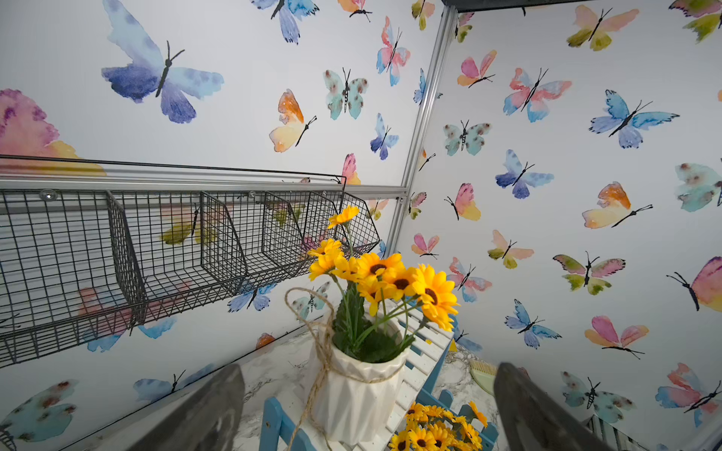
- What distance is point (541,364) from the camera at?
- about 77.1 cm
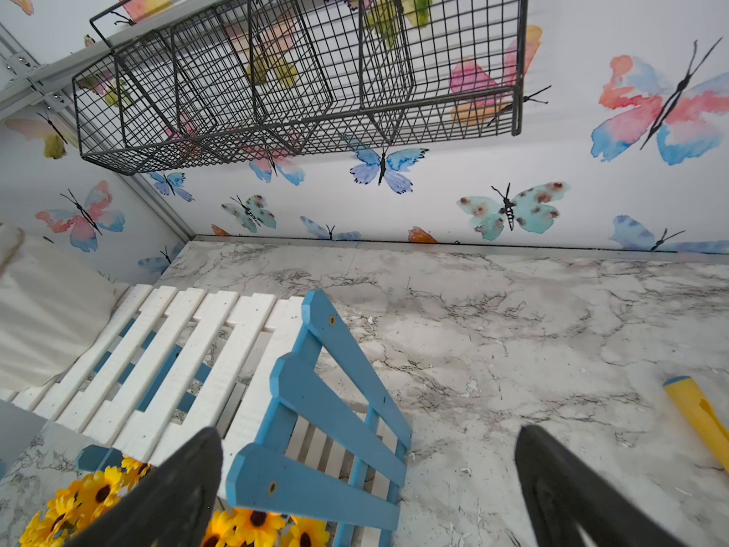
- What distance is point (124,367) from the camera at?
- about 20.4 cm
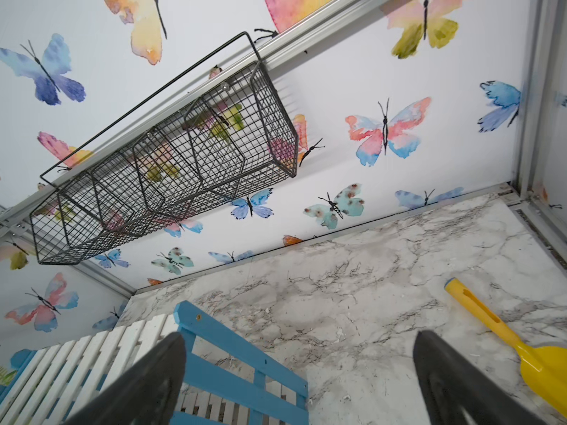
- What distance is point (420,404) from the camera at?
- about 31.9 cm
